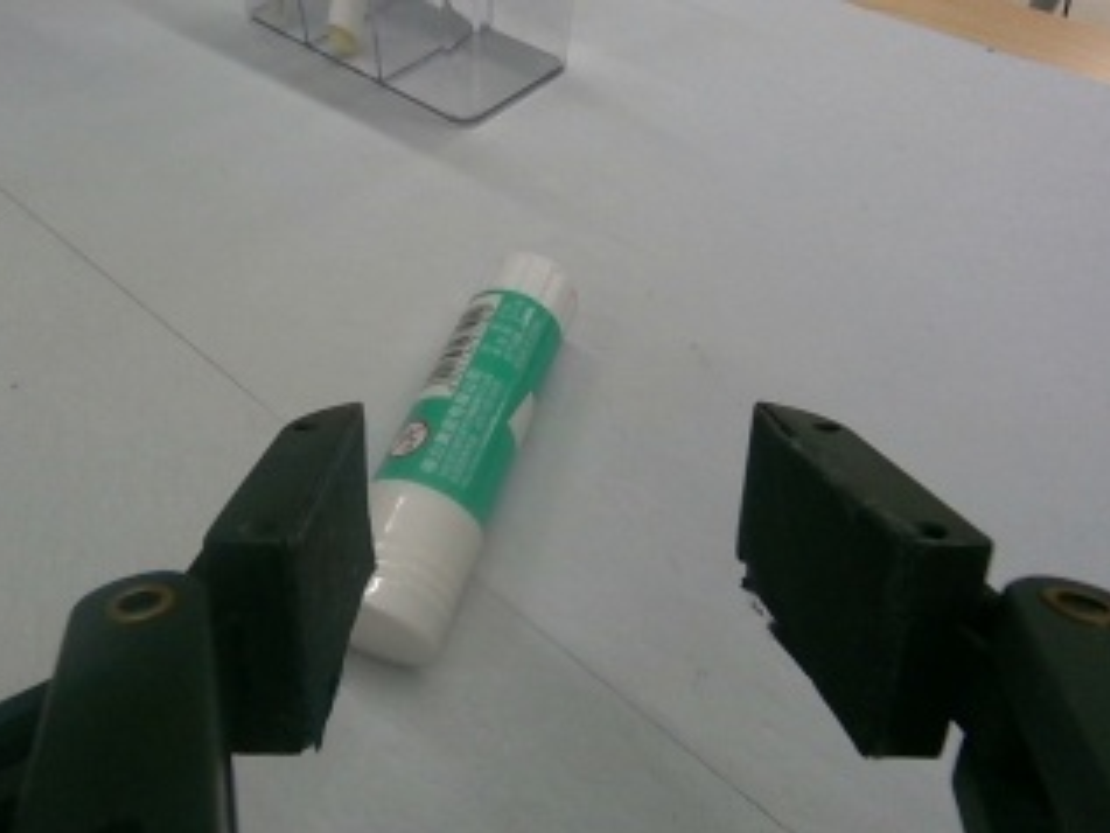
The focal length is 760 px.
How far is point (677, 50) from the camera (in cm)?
29.1
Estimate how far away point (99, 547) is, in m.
0.165
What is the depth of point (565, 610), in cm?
15.6
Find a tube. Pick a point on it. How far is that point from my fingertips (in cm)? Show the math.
Where the fingertips would meet: pixel (549, 463), depth ~ 11.2 cm
Tube: pixel (470, 449), depth ~ 15.1 cm
Ahead = object depth - fingertip depth = 15.1 - 11.2 = 3.9 cm
Right of the fingertips ~ -1.2 cm
Down from the fingertips ~ 0.0 cm
Total distance = sqrt(ahead**2 + right**2 + down**2) = sqrt(3.9**2 + (-1.2)**2 + 0.0**2) = 4.1 cm
